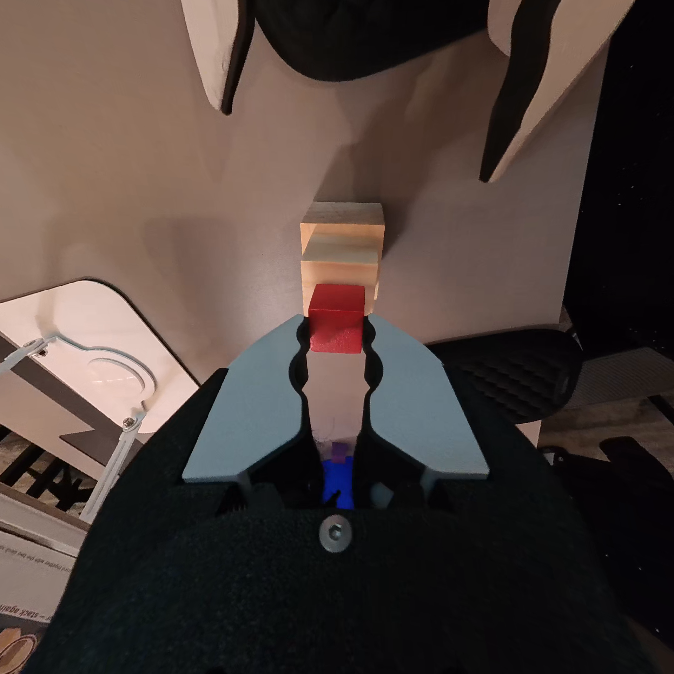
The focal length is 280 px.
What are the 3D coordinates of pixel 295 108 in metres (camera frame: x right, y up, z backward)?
(-0.026, 0.140, -0.173)

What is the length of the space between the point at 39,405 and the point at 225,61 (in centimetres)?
53.3

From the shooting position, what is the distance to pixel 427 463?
6.5cm

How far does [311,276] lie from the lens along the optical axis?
14.6 centimetres

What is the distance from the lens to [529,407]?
0.299 m

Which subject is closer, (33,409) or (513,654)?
(513,654)

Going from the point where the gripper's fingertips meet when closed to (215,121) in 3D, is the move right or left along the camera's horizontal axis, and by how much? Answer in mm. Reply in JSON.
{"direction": "left", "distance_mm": 77}

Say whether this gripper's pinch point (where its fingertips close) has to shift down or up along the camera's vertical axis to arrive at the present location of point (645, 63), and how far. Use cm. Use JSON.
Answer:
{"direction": "up", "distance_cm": 14.2}

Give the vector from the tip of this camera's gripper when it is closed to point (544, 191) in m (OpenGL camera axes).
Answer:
(0.141, 0.090, -0.047)

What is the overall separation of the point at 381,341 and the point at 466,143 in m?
0.156

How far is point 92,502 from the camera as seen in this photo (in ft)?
0.946

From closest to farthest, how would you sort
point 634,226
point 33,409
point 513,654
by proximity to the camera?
point 513,654
point 634,226
point 33,409

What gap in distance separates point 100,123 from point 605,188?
0.346 metres

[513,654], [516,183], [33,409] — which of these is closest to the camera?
[513,654]

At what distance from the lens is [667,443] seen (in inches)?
58.70

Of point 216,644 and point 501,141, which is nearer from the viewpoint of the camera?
point 216,644

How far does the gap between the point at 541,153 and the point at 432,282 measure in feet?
0.341

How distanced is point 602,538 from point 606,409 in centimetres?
82.2

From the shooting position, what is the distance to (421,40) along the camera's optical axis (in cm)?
14.2

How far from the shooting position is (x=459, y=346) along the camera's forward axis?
26.9 cm

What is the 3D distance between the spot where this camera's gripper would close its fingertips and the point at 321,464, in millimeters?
345

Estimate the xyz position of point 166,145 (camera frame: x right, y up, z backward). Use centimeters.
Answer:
(-11.5, 12.9, -19.1)

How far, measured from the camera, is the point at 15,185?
0.702 feet

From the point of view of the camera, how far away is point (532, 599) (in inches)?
1.65

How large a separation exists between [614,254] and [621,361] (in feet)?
0.531

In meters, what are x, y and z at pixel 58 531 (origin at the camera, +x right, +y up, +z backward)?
(-0.218, -0.152, -0.221)
